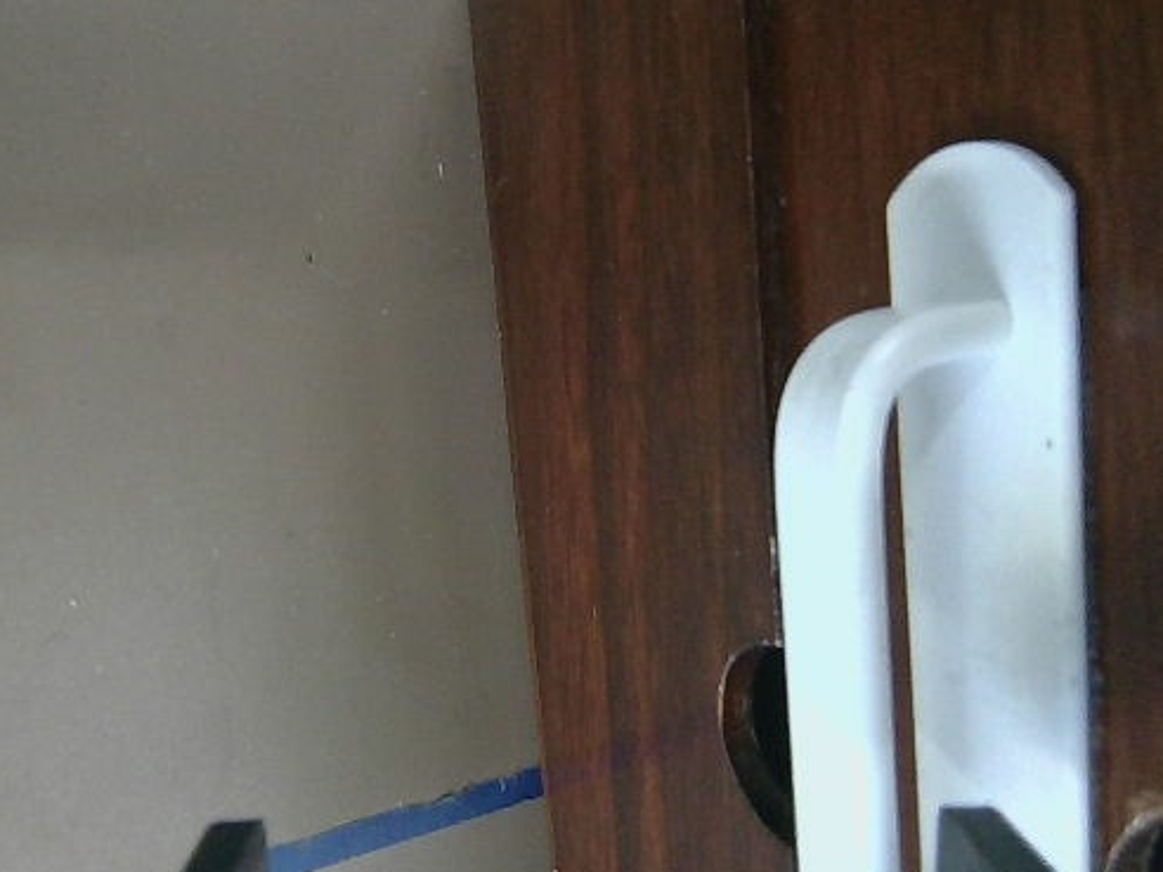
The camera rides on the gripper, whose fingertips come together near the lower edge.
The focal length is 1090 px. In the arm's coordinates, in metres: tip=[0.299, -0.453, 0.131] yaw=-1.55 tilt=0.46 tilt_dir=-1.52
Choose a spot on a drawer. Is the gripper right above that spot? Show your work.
Drawer: at (625, 341)
Going straight down, the gripper lands at: (328, 629)
Gap right in the image: about 0.047 m
Gap up in the image: about 0.073 m
Image right, in the arm's axes = (cos(yaw), sin(yaw)) = (cos(-1.55), sin(-1.55)) = (0.021, -1.000)
Image up, in the arm's axes = (-sin(yaw), cos(yaw)) = (1.000, 0.021)
Move = gap right * image right + gap up * image up = 0.047 * (0.021, -1.000) + 0.073 * (1.000, 0.021) = (0.074, -0.045) m
Goal = tip + move = (0.299, -0.453) + (0.074, -0.045) = (0.373, -0.498) m
Distance to move = sqrt(0.074^2 + (-0.045)^2) = 0.087 m
Lined up (within 0.02 m)? 0.087 >= 0.02, so no
